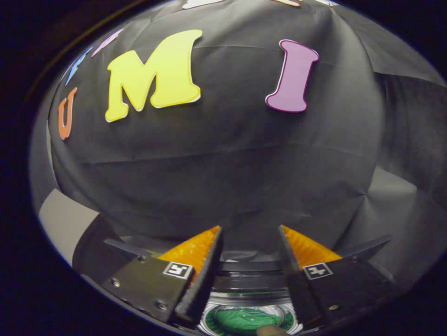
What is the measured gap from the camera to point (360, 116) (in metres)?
0.307

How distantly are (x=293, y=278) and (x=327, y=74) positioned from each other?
1.785 ft

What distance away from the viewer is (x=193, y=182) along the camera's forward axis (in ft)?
1.705

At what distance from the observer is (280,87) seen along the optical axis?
34.8 centimetres

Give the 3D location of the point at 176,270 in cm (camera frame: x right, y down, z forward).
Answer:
(-3.2, 6.6, 6.3)

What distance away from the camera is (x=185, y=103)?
38.6cm

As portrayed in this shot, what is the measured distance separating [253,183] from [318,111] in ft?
1.158

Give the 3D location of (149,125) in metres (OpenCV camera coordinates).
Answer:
(-0.243, -0.152, 0.419)

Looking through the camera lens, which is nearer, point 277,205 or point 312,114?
point 312,114

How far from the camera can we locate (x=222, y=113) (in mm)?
402

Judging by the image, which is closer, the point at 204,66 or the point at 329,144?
the point at 204,66

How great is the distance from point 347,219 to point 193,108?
29.06 inches

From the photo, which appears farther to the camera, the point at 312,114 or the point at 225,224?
the point at 225,224

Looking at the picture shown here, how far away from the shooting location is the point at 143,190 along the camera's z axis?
54.0 centimetres

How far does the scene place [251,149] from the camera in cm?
45.4

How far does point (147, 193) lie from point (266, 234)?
543 millimetres

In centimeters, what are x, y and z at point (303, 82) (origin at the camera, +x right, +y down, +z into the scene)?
(22.2, -29.7, 32.8)

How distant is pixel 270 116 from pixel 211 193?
1.175ft

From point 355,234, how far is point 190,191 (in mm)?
697

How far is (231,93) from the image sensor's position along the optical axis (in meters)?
0.370

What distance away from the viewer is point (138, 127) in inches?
16.53
